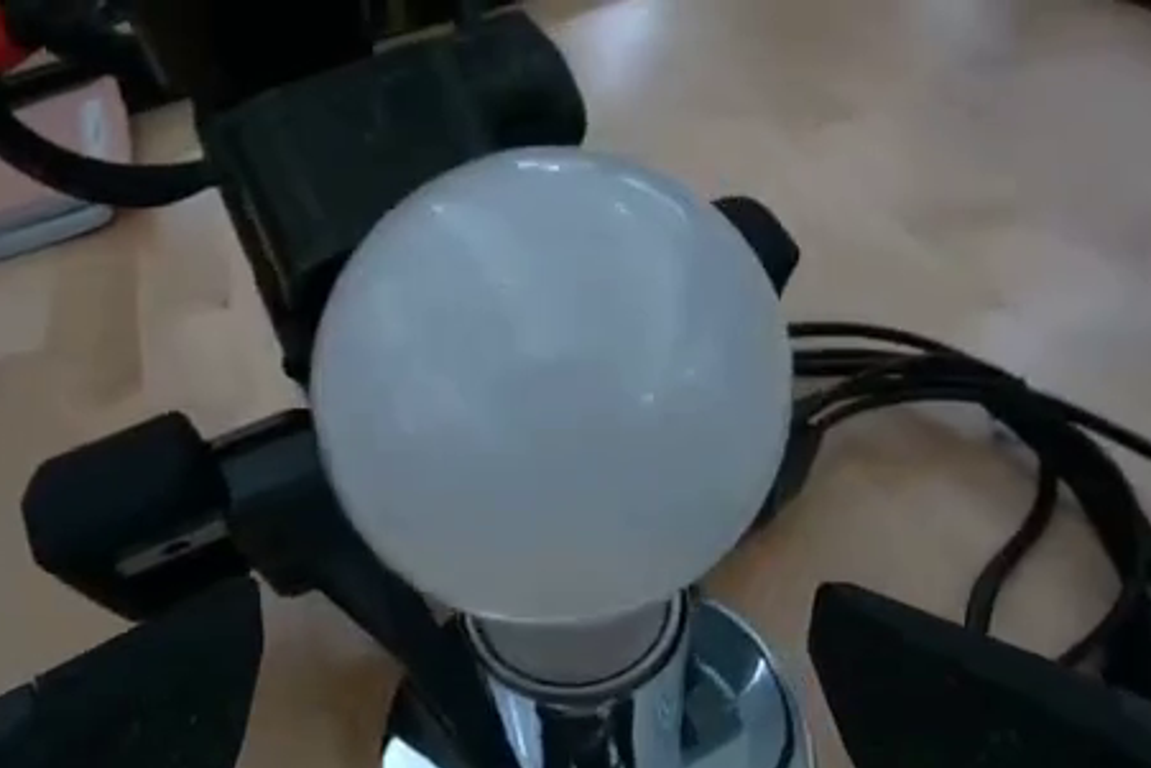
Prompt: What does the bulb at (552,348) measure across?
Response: about 2.2 inches

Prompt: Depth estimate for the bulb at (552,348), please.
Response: about 3.5 inches

